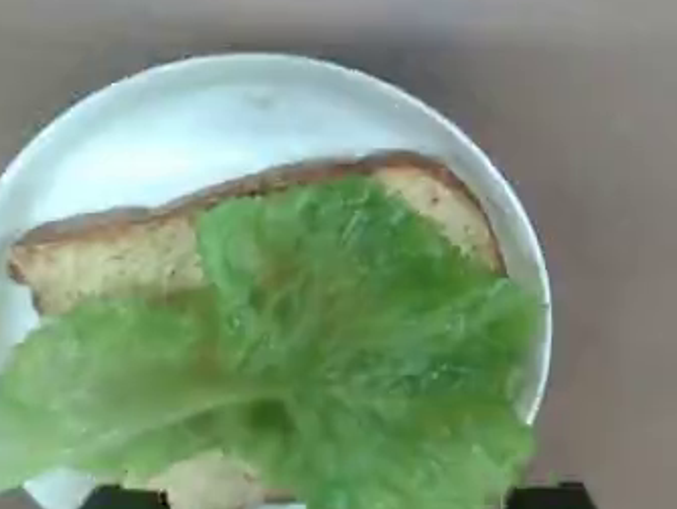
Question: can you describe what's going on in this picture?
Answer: a pale round plate sits on a brownish surface, seen from above. there's toasted-looking bread on it with a big green lettuce leaf laid over the top. dark gripper tips peek in at the bottom edge.

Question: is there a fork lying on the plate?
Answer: no, there's no fork in view.

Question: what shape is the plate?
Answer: round

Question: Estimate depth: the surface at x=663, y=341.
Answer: It's 10.7 in away.

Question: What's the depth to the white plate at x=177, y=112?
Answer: Roughly 9.5 in from the viewpoint.

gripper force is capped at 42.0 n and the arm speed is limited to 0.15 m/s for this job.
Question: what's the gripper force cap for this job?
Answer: 42.0 n

